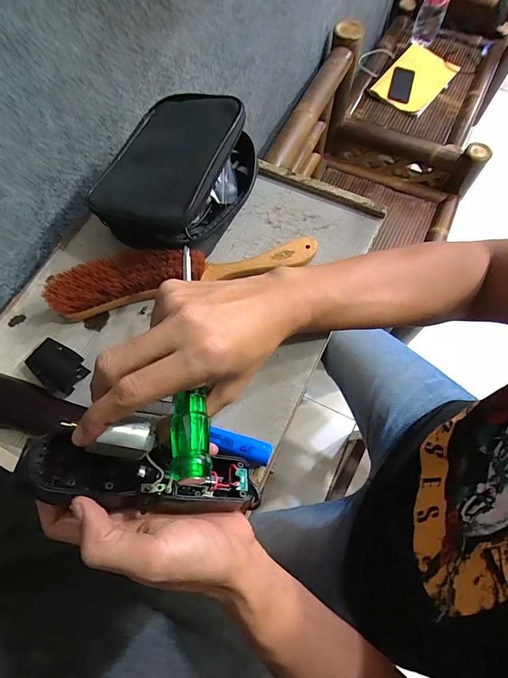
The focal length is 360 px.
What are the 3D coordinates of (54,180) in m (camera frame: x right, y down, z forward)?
(-0.219, -0.173, 0.394)

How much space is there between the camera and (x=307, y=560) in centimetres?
59.0

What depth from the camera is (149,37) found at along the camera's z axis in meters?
0.433

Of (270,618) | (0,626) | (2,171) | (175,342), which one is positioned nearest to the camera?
(175,342)

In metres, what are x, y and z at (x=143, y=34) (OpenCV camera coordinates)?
(-0.130, -0.359, 0.423)

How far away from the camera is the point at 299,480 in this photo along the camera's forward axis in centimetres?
113.4

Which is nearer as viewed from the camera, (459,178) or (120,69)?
(120,69)

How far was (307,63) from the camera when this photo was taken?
0.887 metres

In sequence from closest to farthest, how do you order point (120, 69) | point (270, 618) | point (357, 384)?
point (270, 618) < point (120, 69) < point (357, 384)

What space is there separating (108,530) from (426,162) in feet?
4.152

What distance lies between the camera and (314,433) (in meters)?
1.183

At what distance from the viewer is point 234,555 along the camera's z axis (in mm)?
236

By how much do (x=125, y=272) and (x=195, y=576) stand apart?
0.830 ft

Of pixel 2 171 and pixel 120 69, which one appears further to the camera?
pixel 120 69

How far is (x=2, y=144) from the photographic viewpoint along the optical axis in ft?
1.082

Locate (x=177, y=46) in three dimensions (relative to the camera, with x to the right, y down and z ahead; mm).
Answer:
(-102, -393, 482)

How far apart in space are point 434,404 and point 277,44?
2.473ft

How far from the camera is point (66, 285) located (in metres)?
0.335

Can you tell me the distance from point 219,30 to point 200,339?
57.4 centimetres

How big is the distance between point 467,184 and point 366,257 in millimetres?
983

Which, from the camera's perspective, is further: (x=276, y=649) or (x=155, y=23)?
(x=155, y=23)

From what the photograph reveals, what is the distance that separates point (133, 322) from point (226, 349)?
6.90 inches

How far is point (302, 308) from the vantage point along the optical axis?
28.0 centimetres
